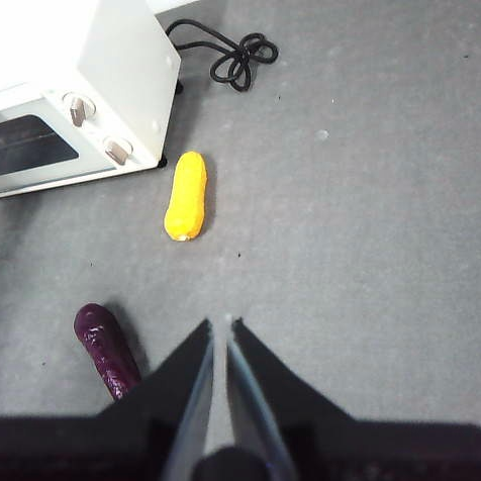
| required lateral move for the bumpy yellow-orange corn cob | left |
| TCP to the bumpy yellow-orange corn cob along tool axis | 42 centimetres |
